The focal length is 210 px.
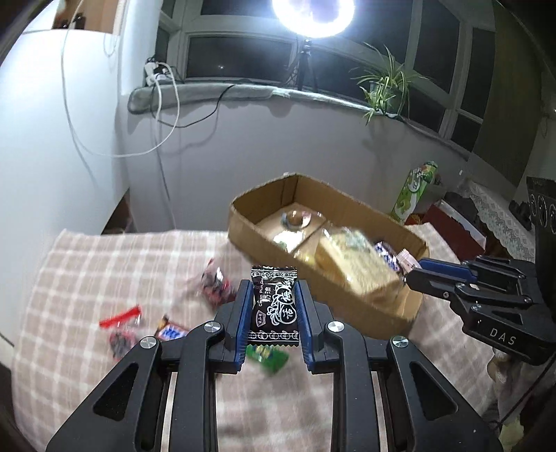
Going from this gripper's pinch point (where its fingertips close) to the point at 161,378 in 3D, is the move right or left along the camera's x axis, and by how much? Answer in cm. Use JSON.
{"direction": "left", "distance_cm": 3.8}

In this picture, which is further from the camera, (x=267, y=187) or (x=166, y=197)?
(x=166, y=197)

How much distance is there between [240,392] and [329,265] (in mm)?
175

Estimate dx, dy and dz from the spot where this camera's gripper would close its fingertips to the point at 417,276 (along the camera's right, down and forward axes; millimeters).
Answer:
(114, 1, 10)

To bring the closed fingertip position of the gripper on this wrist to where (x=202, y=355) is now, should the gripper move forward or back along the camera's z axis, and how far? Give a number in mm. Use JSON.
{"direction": "back", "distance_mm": 74}

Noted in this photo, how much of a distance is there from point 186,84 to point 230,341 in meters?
0.623

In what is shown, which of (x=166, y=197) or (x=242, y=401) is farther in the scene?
(x=166, y=197)

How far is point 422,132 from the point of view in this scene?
2.124ft

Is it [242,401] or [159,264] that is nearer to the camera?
[242,401]

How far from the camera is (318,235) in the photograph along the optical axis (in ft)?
1.080

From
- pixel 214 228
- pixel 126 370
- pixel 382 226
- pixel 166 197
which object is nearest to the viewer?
pixel 126 370

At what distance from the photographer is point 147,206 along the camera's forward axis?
656mm

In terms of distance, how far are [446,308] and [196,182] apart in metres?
0.718

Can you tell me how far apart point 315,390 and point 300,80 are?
0.768 m

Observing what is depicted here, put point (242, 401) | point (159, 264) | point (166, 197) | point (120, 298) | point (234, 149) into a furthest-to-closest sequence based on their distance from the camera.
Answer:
point (166, 197), point (234, 149), point (159, 264), point (120, 298), point (242, 401)

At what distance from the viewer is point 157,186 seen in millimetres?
620

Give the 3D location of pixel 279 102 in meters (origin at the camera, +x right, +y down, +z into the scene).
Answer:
(0.014, -0.366, 0.532)

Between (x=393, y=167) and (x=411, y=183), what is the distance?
0.126 metres

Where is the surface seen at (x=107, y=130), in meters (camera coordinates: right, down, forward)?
(-0.445, -0.269, 0.391)

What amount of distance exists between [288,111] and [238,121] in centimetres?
14.8

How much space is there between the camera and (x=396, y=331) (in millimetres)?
176

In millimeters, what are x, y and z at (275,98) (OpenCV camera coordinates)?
(1, -374, 522)

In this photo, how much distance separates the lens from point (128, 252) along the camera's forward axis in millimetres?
247

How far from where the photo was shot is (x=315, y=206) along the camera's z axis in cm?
37.0

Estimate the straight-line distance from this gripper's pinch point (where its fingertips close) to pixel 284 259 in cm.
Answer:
9.6

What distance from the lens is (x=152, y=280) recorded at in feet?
0.738

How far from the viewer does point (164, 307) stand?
20.4 cm
